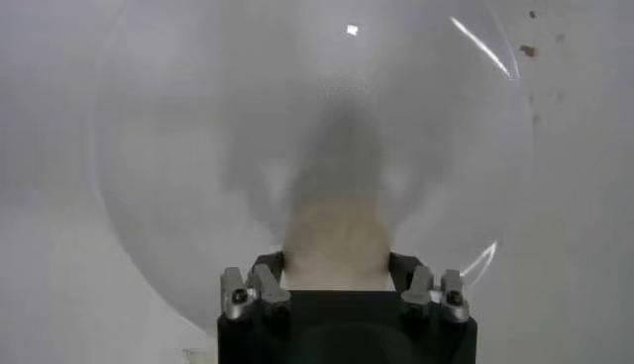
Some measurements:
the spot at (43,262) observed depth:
23.5 centimetres
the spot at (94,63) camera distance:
23.0 centimetres
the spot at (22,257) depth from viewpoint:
23.3 centimetres
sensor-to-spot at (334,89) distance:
24.5 centimetres
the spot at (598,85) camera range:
27.9 centimetres
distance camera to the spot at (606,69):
27.9 centimetres
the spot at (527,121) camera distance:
25.5 centimetres
